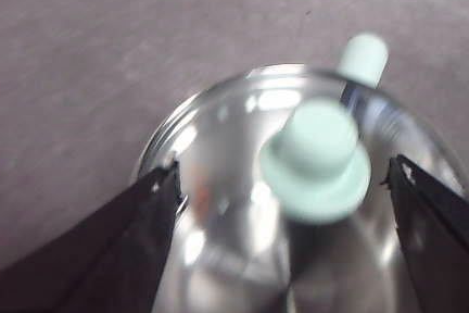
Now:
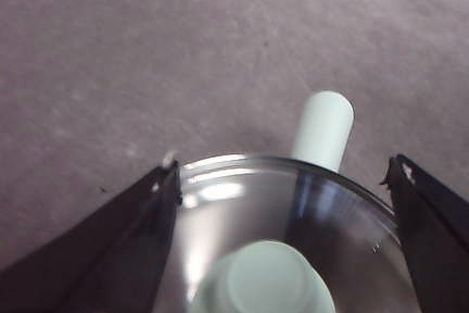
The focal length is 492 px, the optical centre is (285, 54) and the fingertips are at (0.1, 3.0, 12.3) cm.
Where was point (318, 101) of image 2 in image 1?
[358, 41]
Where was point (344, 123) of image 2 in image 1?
[381, 59]
